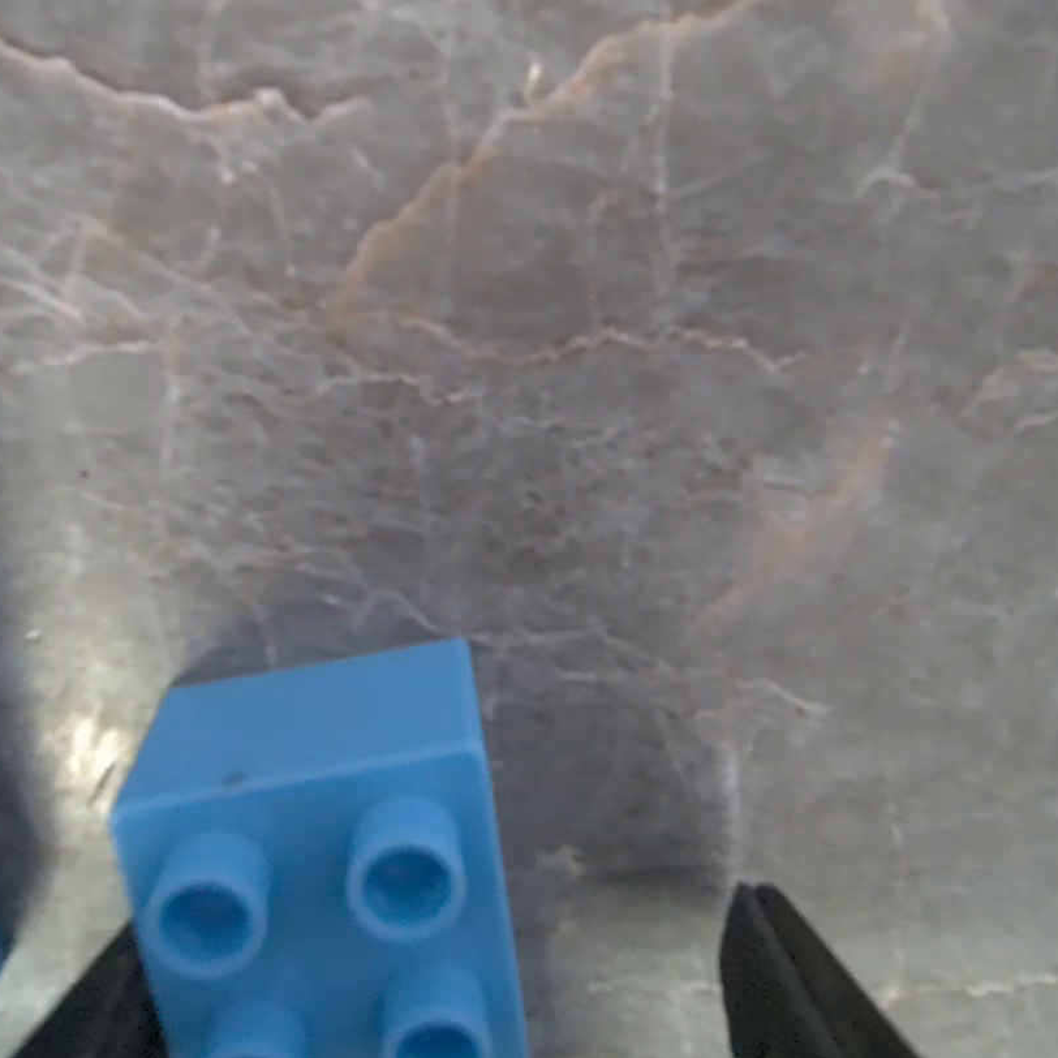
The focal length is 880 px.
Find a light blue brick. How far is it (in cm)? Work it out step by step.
Pixel: (308, 798)
Endpoints: (154, 996), (511, 944)
Span in pixels = √((511 − 154)² + (996 − 944)²) = 361 px
Real span ≈ 3.1 cm
Distance = focal length × real span / span in pixels = 880 × 3.1 / 361 = 7.6 cm
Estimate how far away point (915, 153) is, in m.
0.08
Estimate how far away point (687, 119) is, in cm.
7.9
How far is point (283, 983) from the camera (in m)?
0.07
